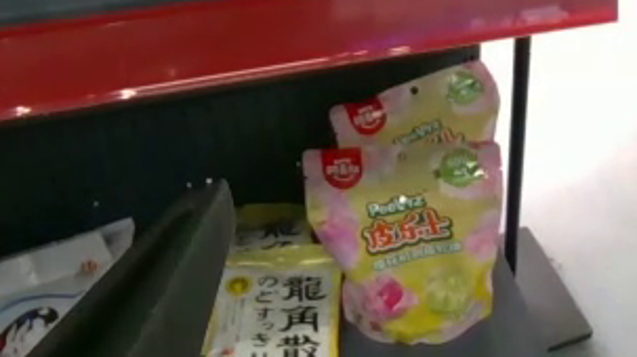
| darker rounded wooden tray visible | nope |
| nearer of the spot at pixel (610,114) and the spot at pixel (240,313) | the spot at pixel (240,313) |
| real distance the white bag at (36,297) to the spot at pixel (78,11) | 45 cm |
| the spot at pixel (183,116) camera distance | 81 cm |
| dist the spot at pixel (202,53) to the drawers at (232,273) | no drawers in view |
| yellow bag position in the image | (276,334) |
